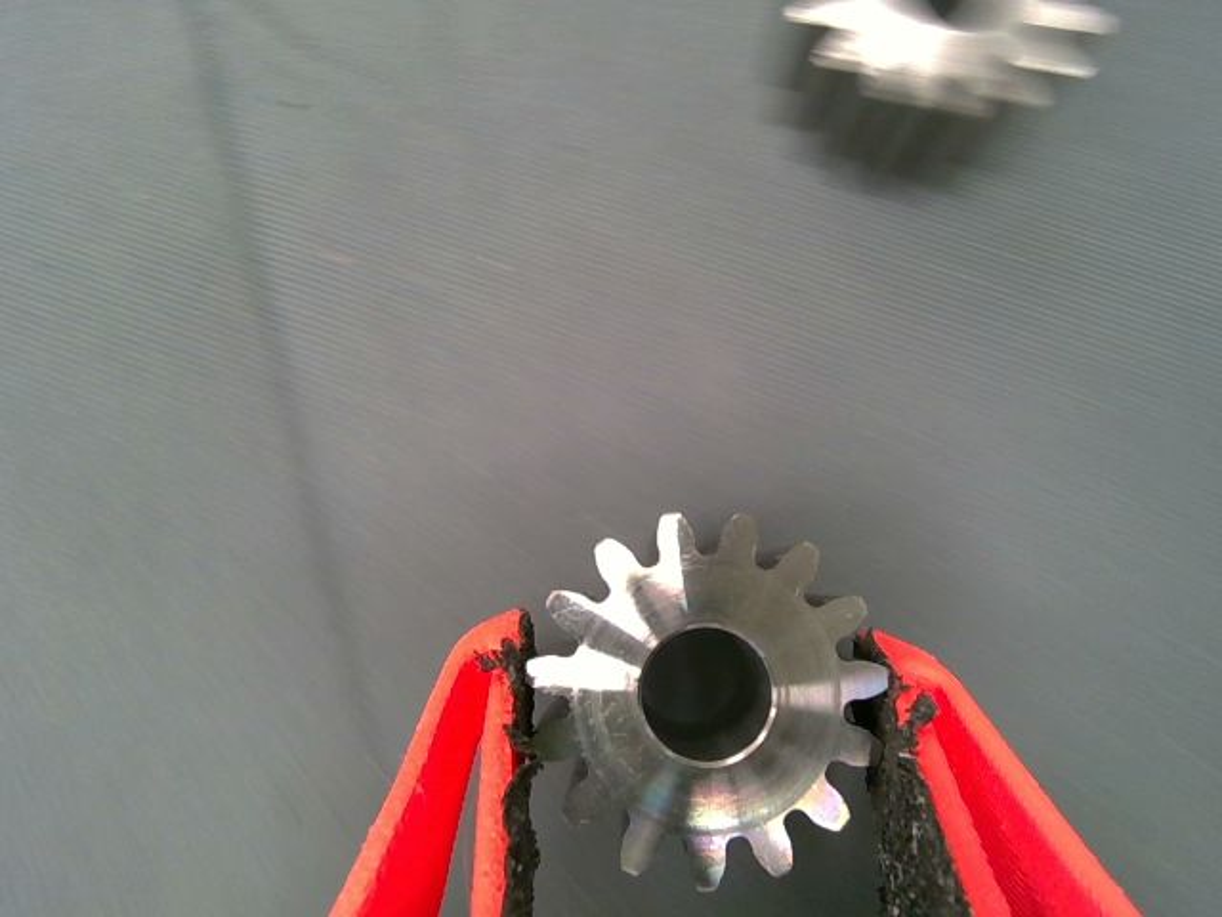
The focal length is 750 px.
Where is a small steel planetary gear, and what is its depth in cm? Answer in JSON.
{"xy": [705, 717], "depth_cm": 8.4}
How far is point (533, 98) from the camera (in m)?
0.136
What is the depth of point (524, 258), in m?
0.130
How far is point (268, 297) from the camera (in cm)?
12.9
